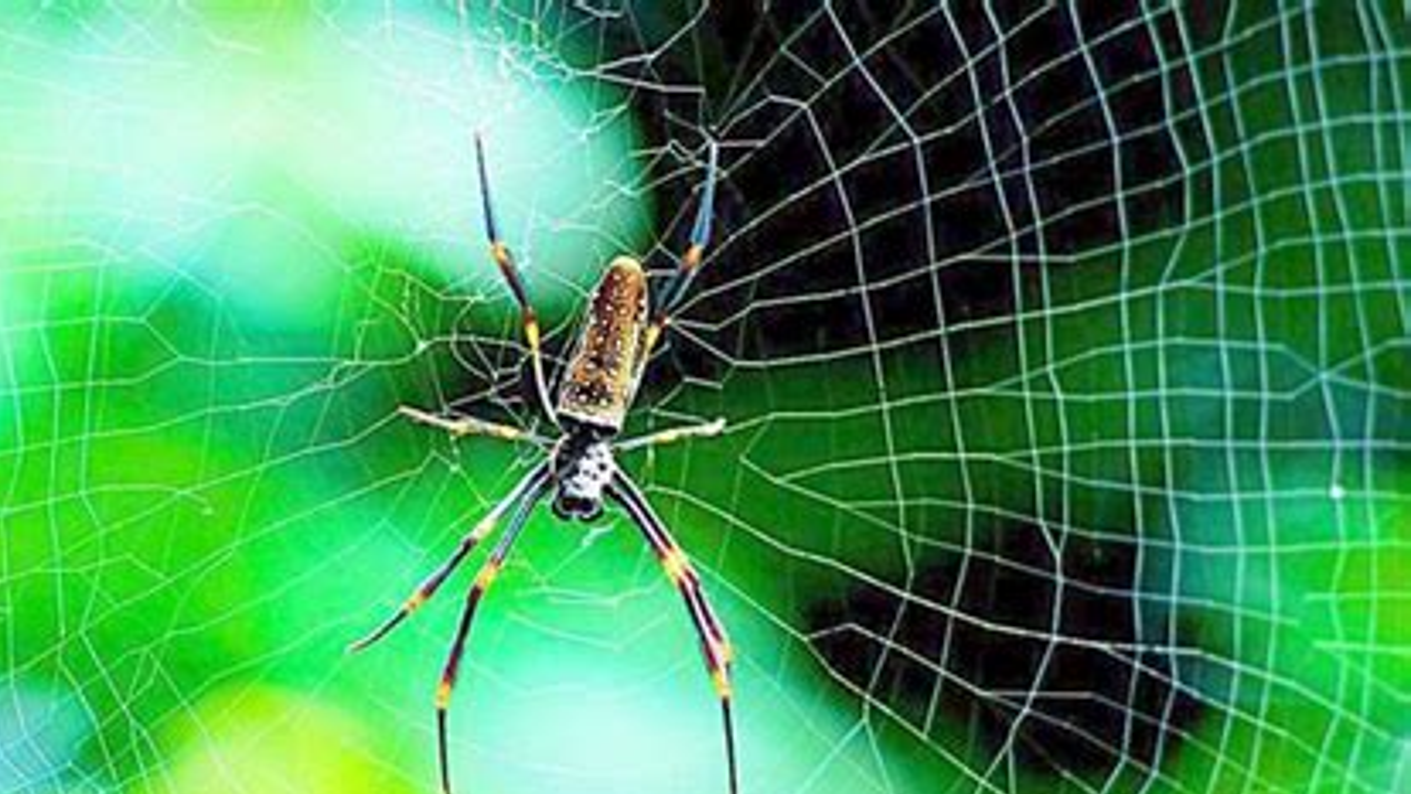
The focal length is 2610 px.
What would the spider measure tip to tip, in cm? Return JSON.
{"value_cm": 8}
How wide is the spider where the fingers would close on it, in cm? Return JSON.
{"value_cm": 4}
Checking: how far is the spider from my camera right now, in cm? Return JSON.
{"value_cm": 30}
